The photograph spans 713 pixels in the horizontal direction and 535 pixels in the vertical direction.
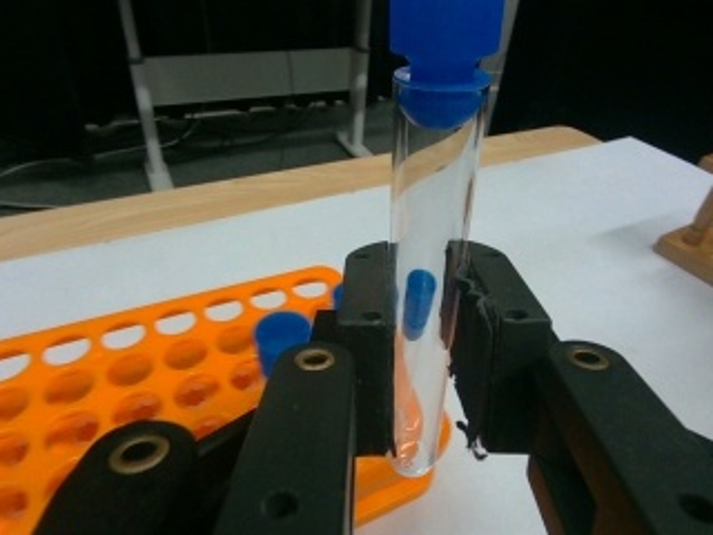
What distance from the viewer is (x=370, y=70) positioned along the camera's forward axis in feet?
7.489

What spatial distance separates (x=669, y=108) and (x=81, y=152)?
62.42 inches

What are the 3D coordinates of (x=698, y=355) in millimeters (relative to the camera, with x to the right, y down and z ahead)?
(219, 57, 299)

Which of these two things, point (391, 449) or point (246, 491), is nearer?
point (246, 491)

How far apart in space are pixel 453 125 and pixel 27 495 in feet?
0.600

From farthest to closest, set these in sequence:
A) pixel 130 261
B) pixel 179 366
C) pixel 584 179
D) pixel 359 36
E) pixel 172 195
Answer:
pixel 359 36 > pixel 584 179 > pixel 172 195 > pixel 130 261 > pixel 179 366

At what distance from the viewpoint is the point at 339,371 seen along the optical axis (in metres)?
0.068

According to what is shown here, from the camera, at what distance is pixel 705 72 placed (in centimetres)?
95.7

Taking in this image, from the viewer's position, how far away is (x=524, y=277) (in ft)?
1.155

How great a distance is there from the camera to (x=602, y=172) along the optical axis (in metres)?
0.508

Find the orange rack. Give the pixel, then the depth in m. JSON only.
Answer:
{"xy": [72, 377], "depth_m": 0.201}

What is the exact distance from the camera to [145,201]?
43.5 centimetres

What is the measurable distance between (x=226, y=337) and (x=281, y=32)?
6.543 feet

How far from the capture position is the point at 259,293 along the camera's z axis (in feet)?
0.815

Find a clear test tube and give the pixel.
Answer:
(435, 201)

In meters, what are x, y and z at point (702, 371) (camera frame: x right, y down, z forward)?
(0.214, 0.064, 0.287)

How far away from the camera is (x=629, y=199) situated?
462 millimetres

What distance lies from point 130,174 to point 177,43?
19.42 inches

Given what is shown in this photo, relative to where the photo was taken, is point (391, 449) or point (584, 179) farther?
point (584, 179)
